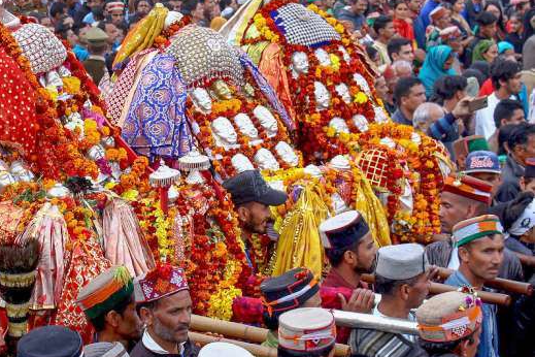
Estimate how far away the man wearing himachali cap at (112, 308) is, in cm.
435.5
